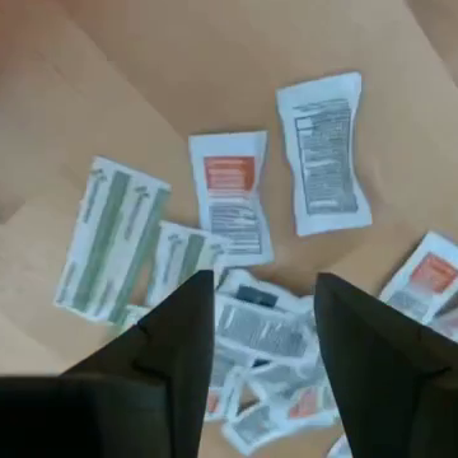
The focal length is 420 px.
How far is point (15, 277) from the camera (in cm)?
20.3
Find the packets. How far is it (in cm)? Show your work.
Position in the image: (232, 192)
Edge pixels: (197, 200), (258, 198)
Size in pixels = √((258 - 197)² + (200 - 198)²) = 61 px
Real size ≈ 2.6 cm
Depth = focal length · real size / size in pixels = 420 · 2.6 / 61 = 17.9 cm
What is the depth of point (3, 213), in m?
0.187
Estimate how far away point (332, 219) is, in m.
0.177
